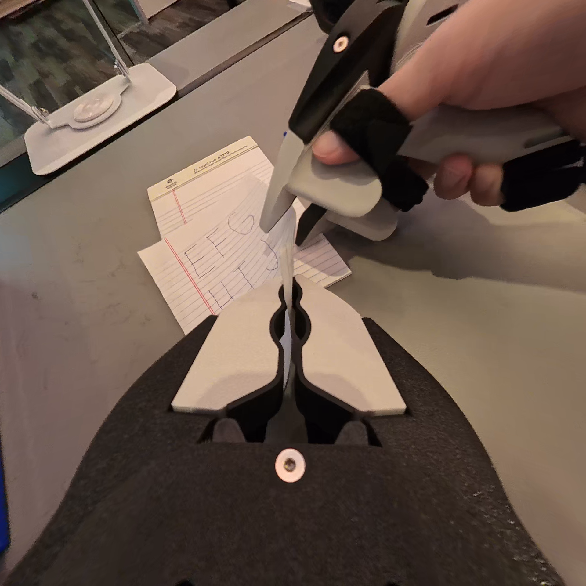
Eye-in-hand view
### is point (451,1) behind point (60,450) depth-wise
Return a boolean.
False

### Estimate how far from the lens point (455,181) is.
12.2 centimeters.

### What distance is point (183,290) from the camera at?
20.3 centimeters.

### How far back from the lens is point (200,250)?
21.6 centimeters.

### Let me know the depth of point (224,267).
20.4 centimeters.

### What is the true 3D distance from point (200,250) to point (451,1)?
20.6 centimeters.

